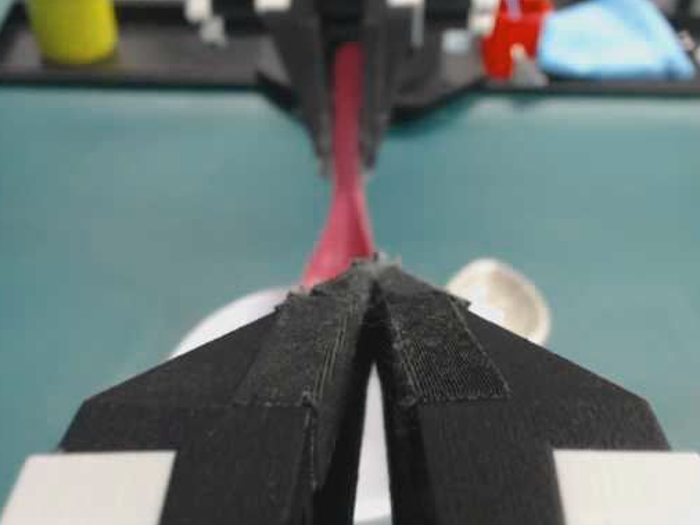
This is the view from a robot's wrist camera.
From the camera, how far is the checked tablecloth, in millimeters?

not in the image

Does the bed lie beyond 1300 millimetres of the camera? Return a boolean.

bed not found

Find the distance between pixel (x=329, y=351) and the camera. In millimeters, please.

83 millimetres

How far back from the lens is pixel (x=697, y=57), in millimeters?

834 millimetres

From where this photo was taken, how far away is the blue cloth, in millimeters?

825 millimetres

